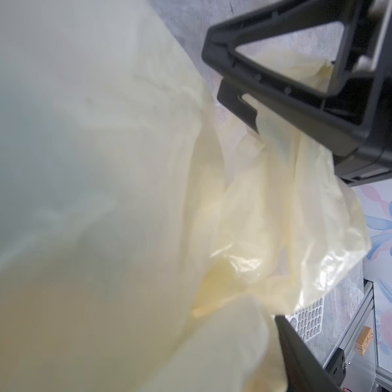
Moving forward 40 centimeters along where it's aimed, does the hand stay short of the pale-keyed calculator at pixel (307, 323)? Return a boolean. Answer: false
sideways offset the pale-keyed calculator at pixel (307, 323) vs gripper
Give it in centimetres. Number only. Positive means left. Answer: -13.1
